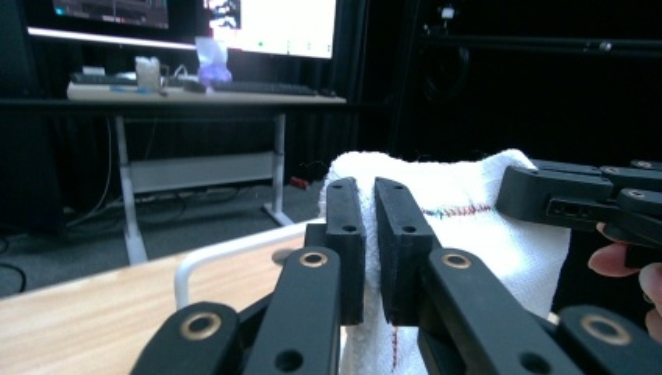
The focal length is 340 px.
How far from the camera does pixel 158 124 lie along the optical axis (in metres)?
1.772

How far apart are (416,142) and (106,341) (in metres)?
1.451

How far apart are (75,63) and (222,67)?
74.3 cm

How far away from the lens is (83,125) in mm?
1643

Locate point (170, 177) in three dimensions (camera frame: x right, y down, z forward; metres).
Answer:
(-0.772, -0.052, 1.626)

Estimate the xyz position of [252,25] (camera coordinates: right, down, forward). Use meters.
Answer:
(-0.354, -0.724, 1.505)

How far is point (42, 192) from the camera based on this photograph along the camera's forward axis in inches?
50.89

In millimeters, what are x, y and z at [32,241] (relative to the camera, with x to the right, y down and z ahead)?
(-1362, 242, 1529)

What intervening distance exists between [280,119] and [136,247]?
2.975 ft

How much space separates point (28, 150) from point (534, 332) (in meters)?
1.664

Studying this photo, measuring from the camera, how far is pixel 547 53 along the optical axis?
1.073 m

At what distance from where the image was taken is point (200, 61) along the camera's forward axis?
1442 mm

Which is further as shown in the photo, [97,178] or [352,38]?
[352,38]

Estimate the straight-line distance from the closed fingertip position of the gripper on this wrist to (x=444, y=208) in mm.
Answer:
39

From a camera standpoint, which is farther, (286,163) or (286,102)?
(286,163)

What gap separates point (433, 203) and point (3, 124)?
1.677m

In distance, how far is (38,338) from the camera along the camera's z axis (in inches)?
13.85

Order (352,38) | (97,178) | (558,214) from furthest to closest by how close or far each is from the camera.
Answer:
(352,38)
(97,178)
(558,214)

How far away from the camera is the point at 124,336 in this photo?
36.3 cm

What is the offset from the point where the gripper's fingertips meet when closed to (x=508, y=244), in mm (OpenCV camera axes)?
(70, 18, 39)

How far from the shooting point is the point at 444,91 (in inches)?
56.41

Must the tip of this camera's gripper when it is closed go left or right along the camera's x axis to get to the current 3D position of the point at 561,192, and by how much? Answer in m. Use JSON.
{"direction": "right", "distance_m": 0.094}

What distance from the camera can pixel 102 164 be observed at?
1.736 metres

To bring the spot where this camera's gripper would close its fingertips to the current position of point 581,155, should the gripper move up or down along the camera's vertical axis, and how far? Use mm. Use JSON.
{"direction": "up", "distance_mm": 106}

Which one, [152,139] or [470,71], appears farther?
[152,139]

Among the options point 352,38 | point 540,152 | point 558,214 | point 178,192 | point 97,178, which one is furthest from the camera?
point 352,38

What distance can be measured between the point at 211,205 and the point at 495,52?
1.659 metres
